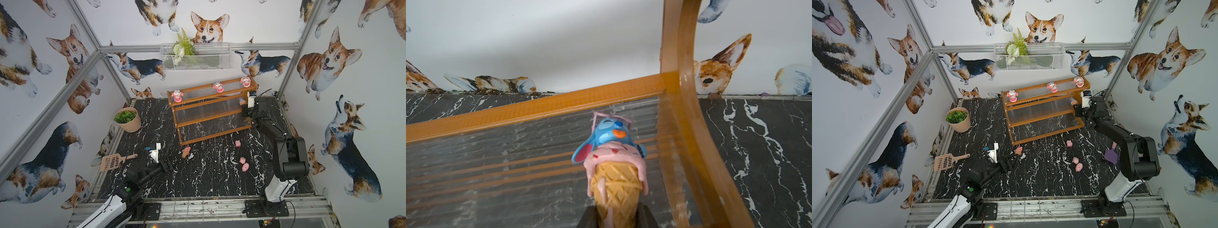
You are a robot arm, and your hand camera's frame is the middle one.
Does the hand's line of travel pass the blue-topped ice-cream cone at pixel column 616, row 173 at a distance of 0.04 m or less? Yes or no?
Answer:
Yes
